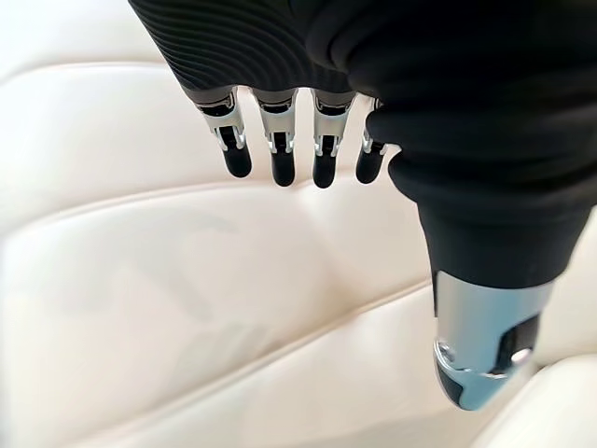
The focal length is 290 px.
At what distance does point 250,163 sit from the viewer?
167mm

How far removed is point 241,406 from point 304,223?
176mm

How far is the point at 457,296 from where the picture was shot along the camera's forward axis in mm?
69

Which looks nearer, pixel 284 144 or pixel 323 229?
pixel 284 144

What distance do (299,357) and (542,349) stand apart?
36.3 cm

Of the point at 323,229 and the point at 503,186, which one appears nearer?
the point at 503,186

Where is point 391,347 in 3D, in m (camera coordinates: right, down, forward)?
(0.084, 0.104, 0.284)

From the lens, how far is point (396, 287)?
0.323 metres

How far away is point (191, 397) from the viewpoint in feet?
0.646

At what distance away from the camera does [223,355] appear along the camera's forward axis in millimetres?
216

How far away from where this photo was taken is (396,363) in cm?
27.9

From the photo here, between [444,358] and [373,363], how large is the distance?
0.661 feet

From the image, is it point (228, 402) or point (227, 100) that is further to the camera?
point (228, 402)

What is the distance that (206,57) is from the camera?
75 mm

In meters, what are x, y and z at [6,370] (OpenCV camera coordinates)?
(-0.179, 0.077, 0.171)

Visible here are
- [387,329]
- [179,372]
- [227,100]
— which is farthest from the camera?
[387,329]

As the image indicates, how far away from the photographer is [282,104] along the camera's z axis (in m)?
0.117

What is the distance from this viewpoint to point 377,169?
172mm

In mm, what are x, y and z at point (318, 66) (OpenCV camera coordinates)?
(3, -46, 78)

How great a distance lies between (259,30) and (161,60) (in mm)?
316

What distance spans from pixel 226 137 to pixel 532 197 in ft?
0.421

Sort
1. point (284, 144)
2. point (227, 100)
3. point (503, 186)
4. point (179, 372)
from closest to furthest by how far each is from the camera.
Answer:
point (503, 186)
point (227, 100)
point (284, 144)
point (179, 372)

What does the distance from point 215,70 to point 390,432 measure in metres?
0.283
